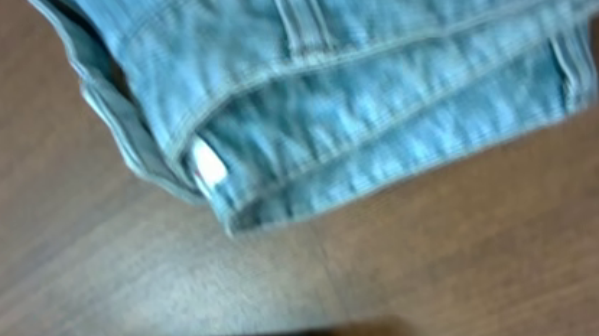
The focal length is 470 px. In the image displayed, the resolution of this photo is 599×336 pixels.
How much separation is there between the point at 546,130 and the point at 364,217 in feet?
0.259

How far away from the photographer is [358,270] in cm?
20.5

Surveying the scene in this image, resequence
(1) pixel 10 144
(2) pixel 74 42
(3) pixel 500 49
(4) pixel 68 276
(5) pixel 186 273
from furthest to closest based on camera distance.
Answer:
(1) pixel 10 144
(4) pixel 68 276
(5) pixel 186 273
(2) pixel 74 42
(3) pixel 500 49

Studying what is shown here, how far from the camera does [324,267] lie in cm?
21.2

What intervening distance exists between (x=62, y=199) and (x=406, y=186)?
8.22 inches

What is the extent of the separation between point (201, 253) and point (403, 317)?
107 millimetres

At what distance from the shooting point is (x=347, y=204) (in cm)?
20.8

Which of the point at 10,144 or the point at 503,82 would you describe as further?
the point at 10,144

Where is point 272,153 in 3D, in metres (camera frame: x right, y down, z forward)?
(-0.009, -0.005, 0.165)

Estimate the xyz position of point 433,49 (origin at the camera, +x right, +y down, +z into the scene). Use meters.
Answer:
(0.043, -0.037, 0.151)

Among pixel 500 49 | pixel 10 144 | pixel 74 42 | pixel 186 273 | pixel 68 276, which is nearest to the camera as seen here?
pixel 500 49

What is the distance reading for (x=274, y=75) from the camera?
150 millimetres

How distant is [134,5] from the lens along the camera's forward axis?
0.543 feet

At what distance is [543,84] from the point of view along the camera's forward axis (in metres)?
0.155

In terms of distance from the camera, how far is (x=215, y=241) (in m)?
0.237

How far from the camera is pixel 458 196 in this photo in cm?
18.8

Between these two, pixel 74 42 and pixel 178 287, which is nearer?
pixel 74 42

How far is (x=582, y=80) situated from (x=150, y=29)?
143 mm

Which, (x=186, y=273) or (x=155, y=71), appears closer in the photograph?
(x=155, y=71)

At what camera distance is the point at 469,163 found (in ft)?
0.611

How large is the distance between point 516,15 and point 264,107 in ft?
0.273

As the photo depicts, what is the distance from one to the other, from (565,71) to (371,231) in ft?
0.311

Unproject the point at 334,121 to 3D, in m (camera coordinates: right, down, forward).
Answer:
(0.012, -0.016, 0.162)
